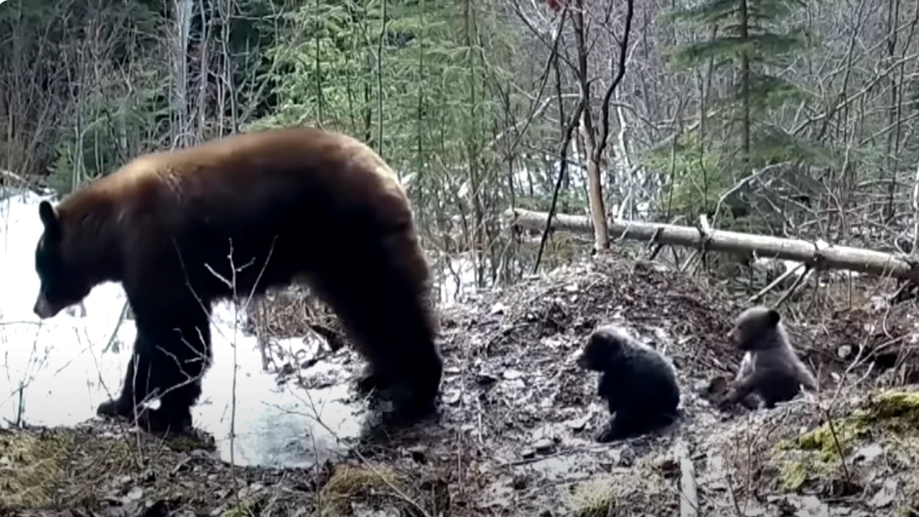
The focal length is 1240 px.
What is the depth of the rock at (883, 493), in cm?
210.5
